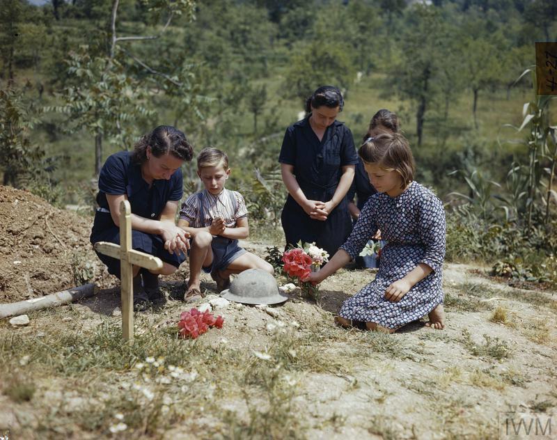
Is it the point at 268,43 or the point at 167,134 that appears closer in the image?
the point at 167,134

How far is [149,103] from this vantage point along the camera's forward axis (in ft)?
67.9

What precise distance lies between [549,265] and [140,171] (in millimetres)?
4644

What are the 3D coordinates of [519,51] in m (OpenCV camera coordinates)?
(16.86, -11.84, 39.09)

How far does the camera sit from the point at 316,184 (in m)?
5.21

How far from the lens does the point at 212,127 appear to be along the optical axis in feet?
78.9

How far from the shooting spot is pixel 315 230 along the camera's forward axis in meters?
5.28

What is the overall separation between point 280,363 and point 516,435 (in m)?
1.26

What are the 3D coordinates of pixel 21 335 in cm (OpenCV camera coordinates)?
(-164, 74, 356)

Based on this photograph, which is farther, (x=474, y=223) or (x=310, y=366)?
(x=474, y=223)

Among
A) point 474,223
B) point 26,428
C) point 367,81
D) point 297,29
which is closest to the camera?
point 26,428

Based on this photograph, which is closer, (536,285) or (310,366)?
(310,366)

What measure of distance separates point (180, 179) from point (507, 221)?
15.8 ft

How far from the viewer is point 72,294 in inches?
170

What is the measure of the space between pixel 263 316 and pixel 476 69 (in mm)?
37538

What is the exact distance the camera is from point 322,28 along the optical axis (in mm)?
38781

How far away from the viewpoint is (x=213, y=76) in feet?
84.6

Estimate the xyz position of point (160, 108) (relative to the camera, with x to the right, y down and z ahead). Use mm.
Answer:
(-4774, -4493, 22562)

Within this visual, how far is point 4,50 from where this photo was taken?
11664 mm

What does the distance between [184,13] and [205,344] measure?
871 cm

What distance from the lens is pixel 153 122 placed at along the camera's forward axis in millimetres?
19453

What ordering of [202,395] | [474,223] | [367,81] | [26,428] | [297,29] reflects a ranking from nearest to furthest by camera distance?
[26,428]
[202,395]
[474,223]
[367,81]
[297,29]

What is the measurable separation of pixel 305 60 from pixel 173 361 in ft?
102
